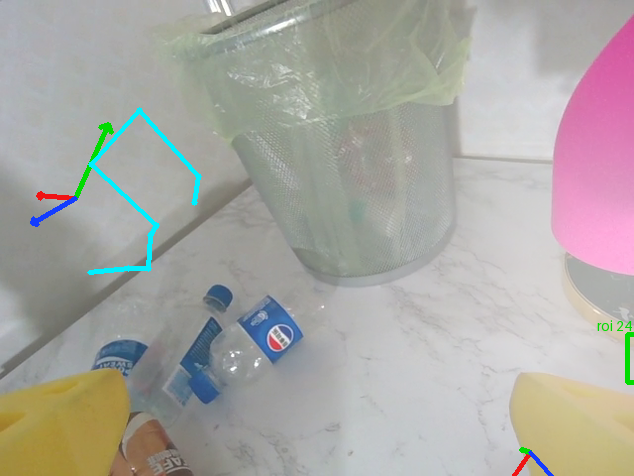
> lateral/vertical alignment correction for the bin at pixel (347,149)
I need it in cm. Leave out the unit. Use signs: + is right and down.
[2.2, -0.5]
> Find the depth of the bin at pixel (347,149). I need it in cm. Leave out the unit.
33.2
